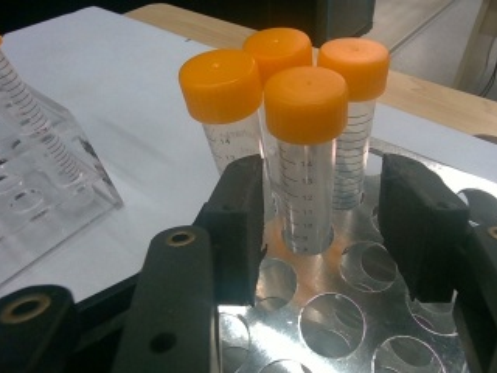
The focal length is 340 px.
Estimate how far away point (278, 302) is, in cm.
10.3
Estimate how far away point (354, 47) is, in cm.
9.9
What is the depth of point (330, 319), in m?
0.099
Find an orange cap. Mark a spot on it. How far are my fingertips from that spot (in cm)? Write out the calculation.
Where the fingertips would meet: at (324, 206), depth ≈ 11.2 cm
Orange cap: at (219, 73), depth ≈ 8.5 cm
Ahead = object depth − fingertip depth = 8.5 − 11.2 = -2.7 cm
Right of the fingertips ≈ -2.9 cm
Down from the fingertips ≈ -3.5 cm
Total distance = √(ahead² + right² + down²) = √((-2.7)² + (-2.9)² + (-3.5)²) = 5.3 cm
